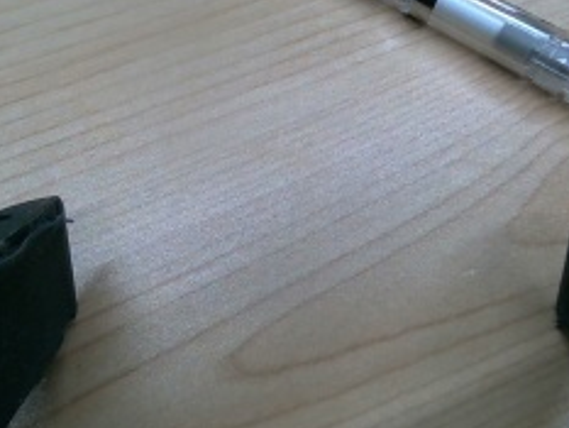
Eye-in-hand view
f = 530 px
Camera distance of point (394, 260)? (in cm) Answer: roughly 10.4 centimeters
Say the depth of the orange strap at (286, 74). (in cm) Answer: not in view
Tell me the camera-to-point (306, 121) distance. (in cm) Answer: roughly 11.7 centimeters
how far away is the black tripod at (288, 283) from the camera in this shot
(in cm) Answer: not in frame
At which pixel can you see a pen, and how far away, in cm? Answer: (431, 1), 12.2 centimeters
